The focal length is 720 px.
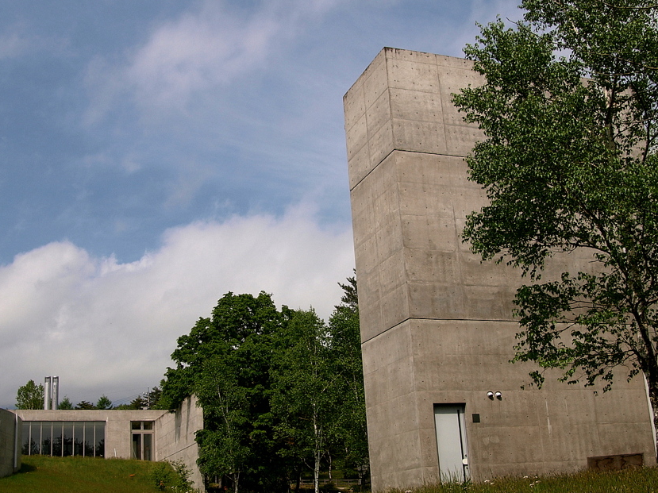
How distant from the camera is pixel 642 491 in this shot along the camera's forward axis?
837 centimetres

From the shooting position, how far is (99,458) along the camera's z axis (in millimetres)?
52761

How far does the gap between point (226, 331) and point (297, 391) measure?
10581mm

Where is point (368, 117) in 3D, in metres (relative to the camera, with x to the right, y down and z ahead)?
(1.24, -4.05, 22.47)

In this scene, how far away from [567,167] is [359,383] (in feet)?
74.9

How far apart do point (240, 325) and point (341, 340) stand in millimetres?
8752

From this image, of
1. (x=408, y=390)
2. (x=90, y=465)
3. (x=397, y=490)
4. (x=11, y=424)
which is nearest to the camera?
(x=397, y=490)

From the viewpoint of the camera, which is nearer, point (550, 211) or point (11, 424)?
point (550, 211)

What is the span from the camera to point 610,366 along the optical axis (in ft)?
59.8

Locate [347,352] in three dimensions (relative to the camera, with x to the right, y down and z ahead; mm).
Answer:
(960, 5552, 37799)

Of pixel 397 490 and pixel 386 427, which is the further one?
pixel 386 427

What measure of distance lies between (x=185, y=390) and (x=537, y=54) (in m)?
34.9

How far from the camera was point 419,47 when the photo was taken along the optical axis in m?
22.1

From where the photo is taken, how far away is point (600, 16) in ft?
54.8

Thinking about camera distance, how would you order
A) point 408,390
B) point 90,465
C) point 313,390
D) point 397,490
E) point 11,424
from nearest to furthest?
point 397,490, point 408,390, point 313,390, point 11,424, point 90,465

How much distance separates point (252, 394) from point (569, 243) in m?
27.1

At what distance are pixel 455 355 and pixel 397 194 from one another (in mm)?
4748

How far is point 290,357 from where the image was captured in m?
37.6

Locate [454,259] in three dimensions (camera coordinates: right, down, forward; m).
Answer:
(3.54, 0.38, 20.32)

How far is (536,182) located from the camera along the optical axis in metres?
15.7

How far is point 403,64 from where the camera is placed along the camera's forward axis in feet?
71.0

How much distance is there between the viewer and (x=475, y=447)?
745 inches

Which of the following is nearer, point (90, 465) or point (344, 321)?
point (344, 321)
